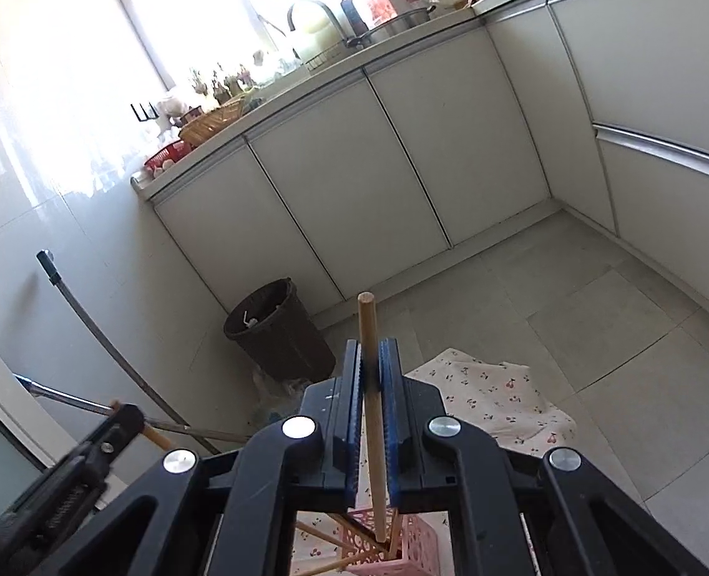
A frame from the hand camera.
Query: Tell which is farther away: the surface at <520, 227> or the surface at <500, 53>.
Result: That would be the surface at <520, 227>.
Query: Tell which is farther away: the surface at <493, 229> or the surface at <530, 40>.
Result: That would be the surface at <493, 229>.
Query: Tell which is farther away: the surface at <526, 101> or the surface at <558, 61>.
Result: That would be the surface at <526, 101>.
